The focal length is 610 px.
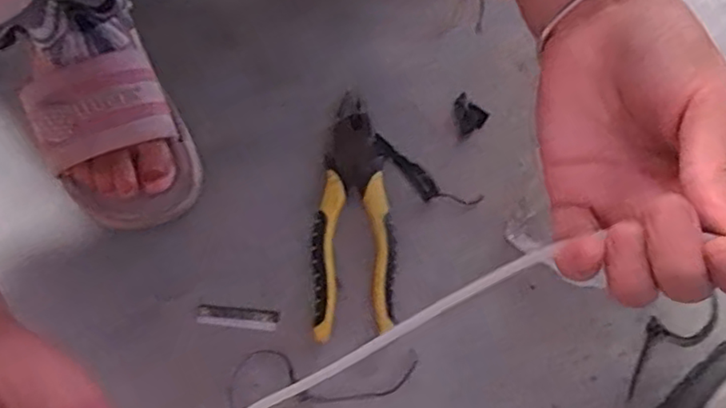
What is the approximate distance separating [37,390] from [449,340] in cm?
28.0

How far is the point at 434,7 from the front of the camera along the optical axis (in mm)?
544

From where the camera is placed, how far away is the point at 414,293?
1.448 ft

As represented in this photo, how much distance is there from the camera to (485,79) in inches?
20.12

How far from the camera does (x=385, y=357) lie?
1.440ft

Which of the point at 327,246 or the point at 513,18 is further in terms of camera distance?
the point at 513,18

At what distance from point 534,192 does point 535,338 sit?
0.110 m

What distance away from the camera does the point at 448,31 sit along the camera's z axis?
1.761ft

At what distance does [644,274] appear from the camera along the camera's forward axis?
205 millimetres

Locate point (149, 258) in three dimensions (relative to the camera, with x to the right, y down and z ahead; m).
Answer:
(-0.161, 0.041, 0.460)

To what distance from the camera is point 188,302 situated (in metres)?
0.448

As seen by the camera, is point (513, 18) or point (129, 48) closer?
point (129, 48)

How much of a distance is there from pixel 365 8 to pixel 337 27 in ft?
0.109

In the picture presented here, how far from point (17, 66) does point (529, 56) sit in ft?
1.418

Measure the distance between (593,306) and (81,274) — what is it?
38.5 cm

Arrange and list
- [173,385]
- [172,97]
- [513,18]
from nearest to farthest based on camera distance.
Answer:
[173,385], [172,97], [513,18]

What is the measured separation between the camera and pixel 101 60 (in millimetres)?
438

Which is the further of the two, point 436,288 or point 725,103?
point 436,288

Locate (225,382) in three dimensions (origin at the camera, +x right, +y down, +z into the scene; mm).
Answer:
(-97, 125, 430)

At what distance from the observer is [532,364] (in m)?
0.451

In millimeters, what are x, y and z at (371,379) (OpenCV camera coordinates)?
(6, 125, 437)

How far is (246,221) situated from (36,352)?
0.731 ft

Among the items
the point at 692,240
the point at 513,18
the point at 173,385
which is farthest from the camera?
the point at 513,18
